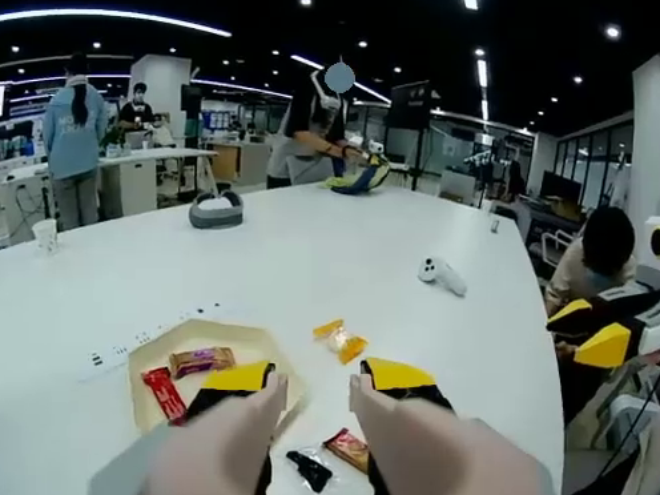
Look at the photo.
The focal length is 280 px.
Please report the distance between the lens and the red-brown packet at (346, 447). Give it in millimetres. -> Approx. 236 millimetres.
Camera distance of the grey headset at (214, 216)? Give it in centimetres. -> Approx. 76 centimetres.
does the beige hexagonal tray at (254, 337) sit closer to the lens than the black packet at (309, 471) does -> No.
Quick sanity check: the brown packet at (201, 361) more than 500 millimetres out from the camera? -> No.
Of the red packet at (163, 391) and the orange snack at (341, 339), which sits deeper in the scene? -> The orange snack.
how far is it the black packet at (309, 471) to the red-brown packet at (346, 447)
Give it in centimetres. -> Approx. 5 centimetres.
